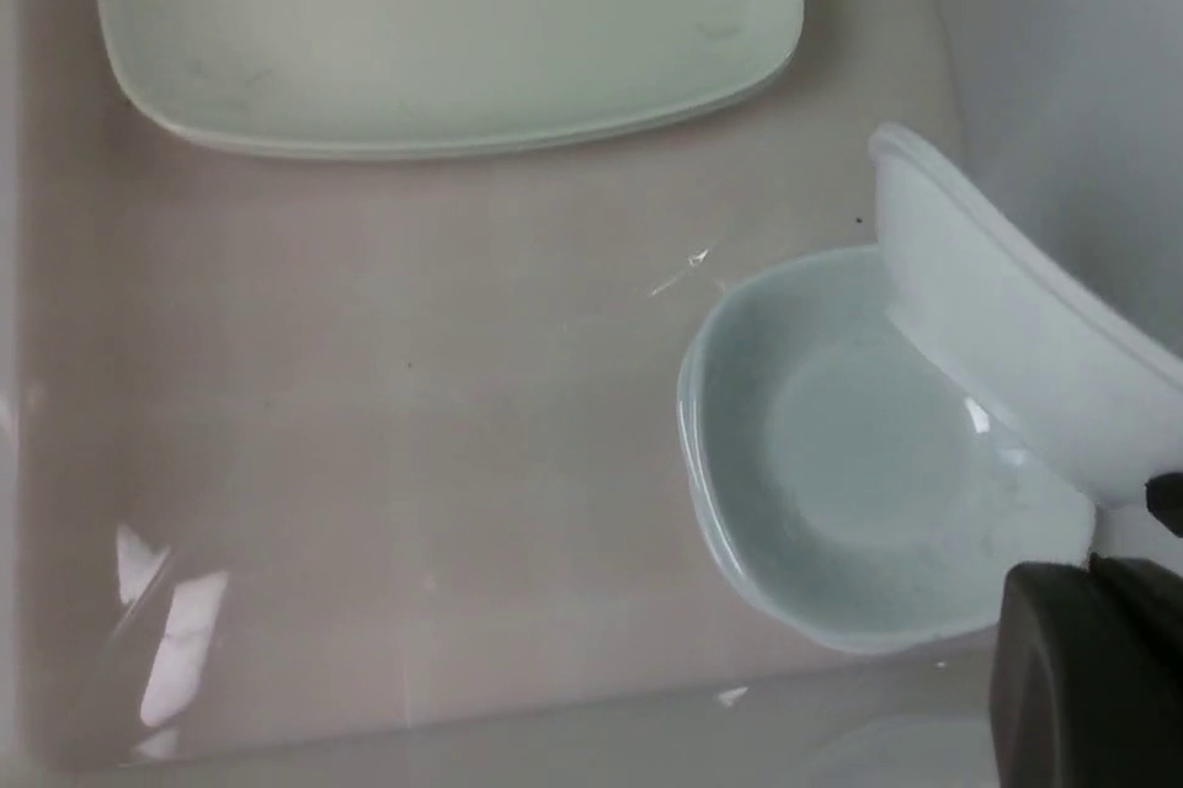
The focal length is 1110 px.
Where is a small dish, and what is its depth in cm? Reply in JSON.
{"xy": [877, 500], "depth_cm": 36.3}
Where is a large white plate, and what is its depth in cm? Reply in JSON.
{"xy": [335, 28], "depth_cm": 38.4}
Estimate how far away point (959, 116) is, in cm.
42.2
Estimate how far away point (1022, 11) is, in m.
0.380
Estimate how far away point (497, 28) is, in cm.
39.1
